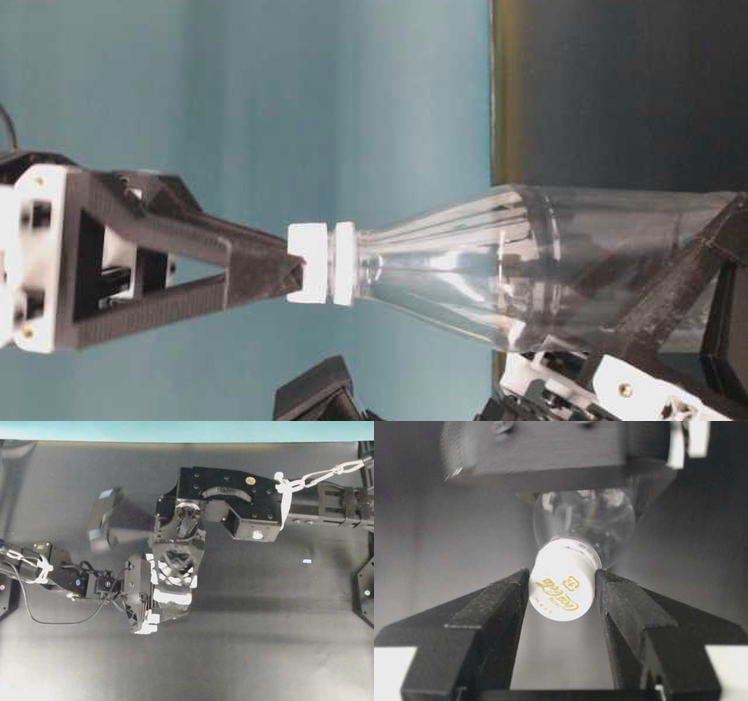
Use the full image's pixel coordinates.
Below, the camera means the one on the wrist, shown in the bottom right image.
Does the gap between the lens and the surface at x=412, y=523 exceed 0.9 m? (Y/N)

N.

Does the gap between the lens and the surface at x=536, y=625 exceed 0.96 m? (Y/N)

N.

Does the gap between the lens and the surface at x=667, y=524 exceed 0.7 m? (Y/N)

N.

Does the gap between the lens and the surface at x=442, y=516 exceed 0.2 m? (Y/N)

Y.

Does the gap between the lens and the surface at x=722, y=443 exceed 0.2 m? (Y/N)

Y.

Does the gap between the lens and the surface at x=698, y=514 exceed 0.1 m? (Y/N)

Y.

